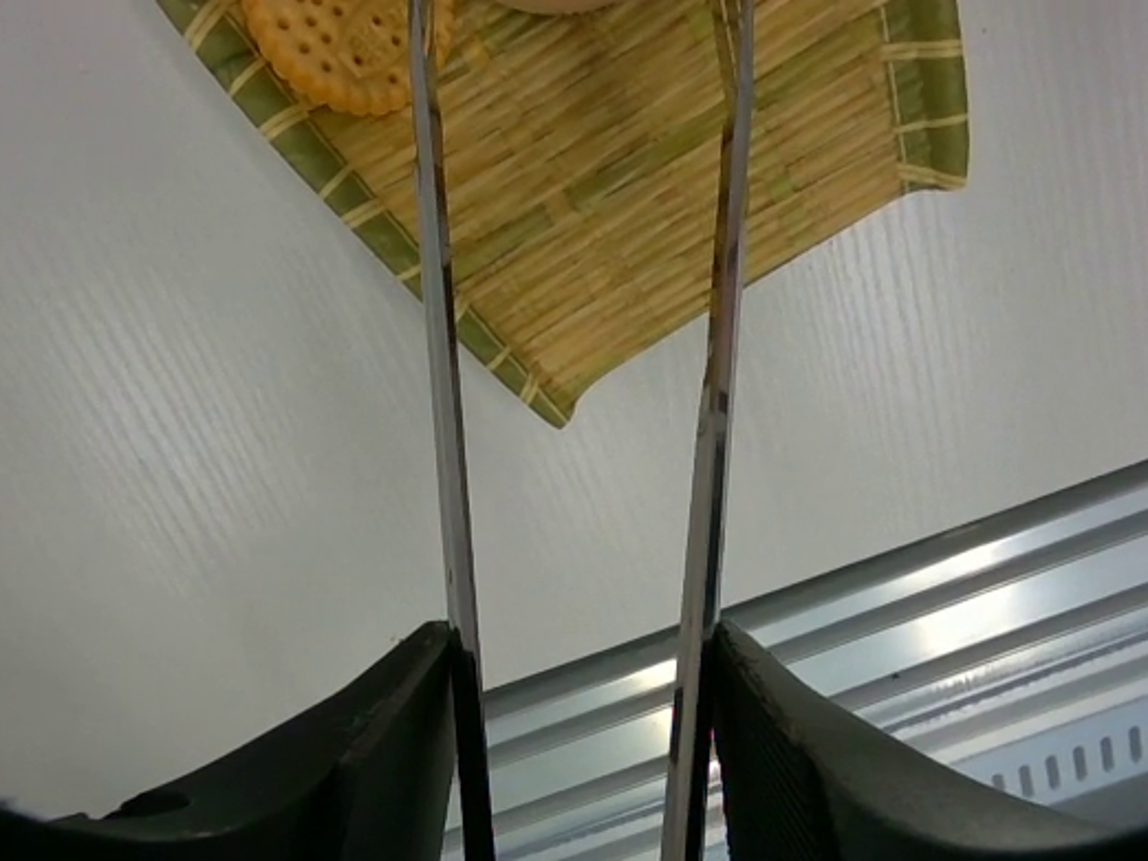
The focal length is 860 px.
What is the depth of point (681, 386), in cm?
26.6
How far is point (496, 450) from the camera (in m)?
0.27
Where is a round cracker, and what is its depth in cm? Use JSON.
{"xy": [347, 45], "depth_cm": 19.4}
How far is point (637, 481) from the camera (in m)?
0.28
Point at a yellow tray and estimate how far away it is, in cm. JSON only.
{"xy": [629, 199], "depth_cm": 22.2}
